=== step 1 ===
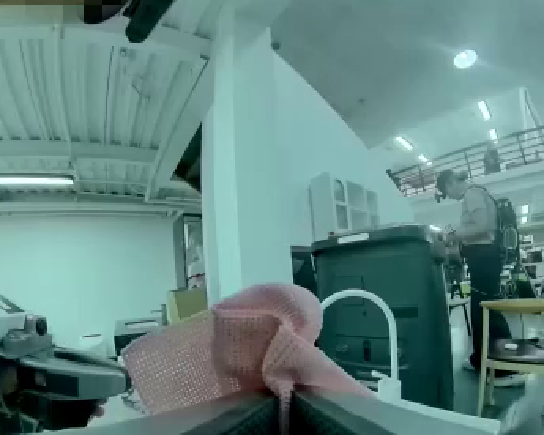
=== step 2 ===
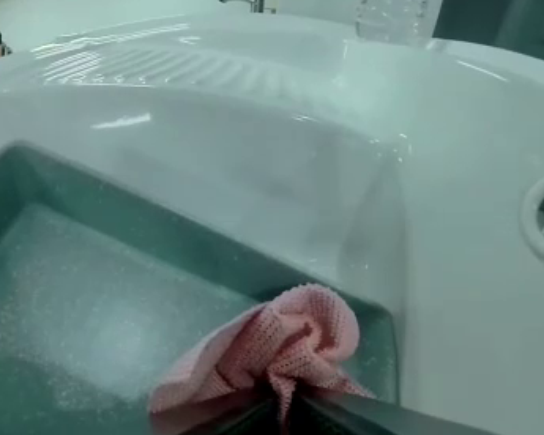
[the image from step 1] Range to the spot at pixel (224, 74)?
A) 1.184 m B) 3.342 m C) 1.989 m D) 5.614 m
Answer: A
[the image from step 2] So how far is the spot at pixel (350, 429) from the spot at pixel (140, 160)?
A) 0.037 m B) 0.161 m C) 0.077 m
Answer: B
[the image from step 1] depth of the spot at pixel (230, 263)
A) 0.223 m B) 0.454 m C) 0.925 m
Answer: C
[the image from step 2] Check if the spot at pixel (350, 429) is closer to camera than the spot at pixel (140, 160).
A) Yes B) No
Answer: A
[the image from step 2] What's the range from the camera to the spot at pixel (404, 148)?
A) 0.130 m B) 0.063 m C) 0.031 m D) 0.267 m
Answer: A
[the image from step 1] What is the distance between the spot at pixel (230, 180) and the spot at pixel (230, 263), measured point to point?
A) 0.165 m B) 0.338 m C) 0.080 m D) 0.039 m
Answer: B
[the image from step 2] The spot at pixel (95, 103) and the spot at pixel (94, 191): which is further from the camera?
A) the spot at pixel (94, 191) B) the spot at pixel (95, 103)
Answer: B
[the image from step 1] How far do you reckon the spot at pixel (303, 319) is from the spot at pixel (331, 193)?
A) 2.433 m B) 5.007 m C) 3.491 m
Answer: A
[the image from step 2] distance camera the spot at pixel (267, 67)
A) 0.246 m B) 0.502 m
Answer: A
